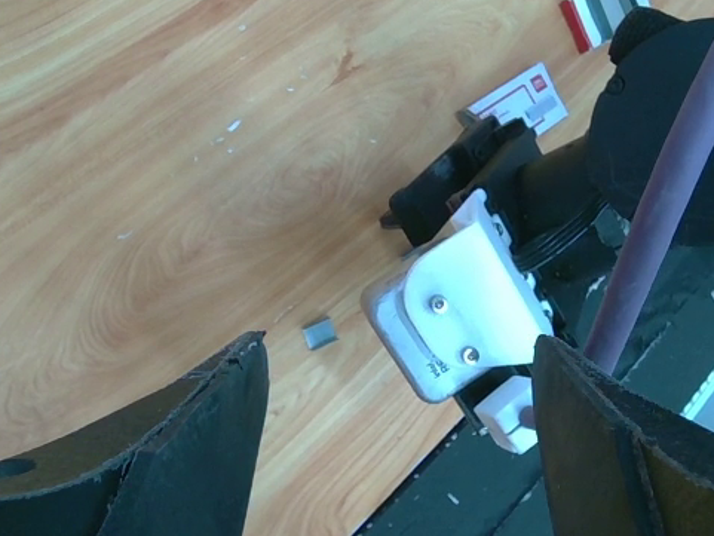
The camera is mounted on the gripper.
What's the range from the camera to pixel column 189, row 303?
33.1cm

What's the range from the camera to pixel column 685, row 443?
8.3cm

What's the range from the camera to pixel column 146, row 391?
32.1cm

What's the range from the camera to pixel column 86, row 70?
32.0cm

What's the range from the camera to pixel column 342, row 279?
36.0cm

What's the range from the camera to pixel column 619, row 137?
16.1cm

